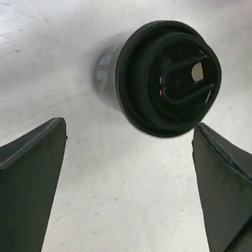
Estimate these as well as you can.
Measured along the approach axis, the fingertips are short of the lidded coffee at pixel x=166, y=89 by 0.06 meters.
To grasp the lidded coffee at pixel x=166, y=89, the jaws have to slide right.
